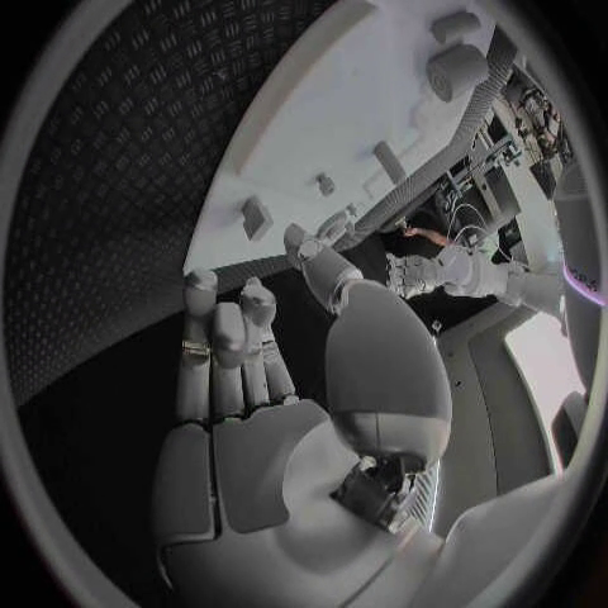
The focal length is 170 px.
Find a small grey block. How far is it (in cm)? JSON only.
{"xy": [259, 221], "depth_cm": 12.5}
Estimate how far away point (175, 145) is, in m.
0.059
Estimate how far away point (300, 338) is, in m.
0.730
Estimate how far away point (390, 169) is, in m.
0.129
